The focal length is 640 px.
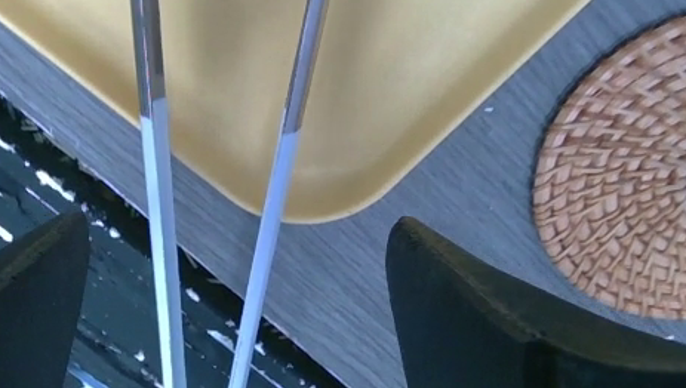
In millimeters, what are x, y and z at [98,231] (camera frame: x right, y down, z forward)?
(-86, 14, 217)

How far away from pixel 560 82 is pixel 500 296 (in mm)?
121

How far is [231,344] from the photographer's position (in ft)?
0.79

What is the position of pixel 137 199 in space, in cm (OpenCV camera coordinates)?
(-7.1, 0.2, 21.2)

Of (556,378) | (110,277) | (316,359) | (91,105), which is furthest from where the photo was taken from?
(316,359)

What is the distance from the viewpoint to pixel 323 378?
0.825 ft

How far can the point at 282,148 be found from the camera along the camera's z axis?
196 millimetres

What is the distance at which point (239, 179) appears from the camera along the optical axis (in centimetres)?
20.4

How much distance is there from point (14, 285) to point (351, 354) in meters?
0.16

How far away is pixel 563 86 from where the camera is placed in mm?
203

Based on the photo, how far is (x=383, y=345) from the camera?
0.24 meters

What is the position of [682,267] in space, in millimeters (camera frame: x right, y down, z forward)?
(108, 23, 227)

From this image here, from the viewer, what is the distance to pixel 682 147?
0.21 meters

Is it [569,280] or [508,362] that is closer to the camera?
[508,362]

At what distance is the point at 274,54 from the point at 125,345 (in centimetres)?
12.8

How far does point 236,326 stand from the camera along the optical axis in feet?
0.78

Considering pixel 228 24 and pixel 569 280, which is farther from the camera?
pixel 569 280

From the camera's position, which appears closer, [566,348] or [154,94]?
[566,348]

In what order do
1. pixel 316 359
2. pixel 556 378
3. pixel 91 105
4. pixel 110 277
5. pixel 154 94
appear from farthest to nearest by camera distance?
pixel 316 359
pixel 110 277
pixel 91 105
pixel 154 94
pixel 556 378

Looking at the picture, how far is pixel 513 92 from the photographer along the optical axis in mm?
202

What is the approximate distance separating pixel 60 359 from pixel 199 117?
93 millimetres

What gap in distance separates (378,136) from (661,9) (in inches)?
3.43

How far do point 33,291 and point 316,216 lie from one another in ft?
0.36
